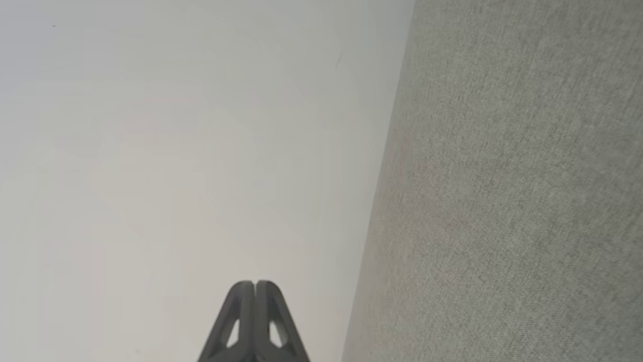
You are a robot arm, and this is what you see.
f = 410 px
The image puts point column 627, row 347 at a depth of 0.146 m.
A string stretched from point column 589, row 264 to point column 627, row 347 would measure 0.030 m.
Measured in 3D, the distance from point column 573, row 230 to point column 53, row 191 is 0.548 m.
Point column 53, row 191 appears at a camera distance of 0.494 m.
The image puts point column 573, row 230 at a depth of 0.170 m.
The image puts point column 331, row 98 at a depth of 0.550 m.
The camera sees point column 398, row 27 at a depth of 0.549 m.
